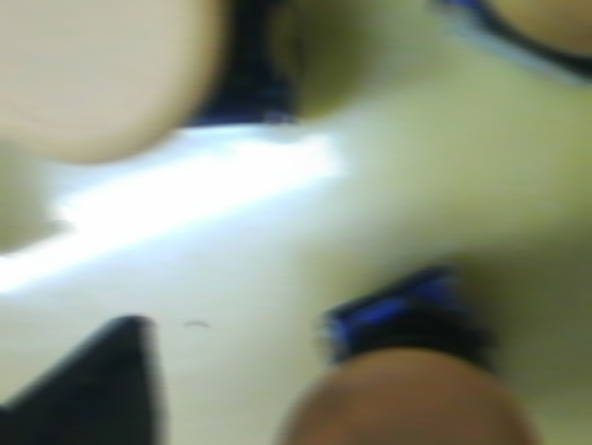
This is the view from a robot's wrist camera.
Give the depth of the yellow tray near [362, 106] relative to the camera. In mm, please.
184 mm.
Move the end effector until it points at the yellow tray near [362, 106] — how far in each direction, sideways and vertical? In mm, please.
Left 9 mm, then up 16 mm.
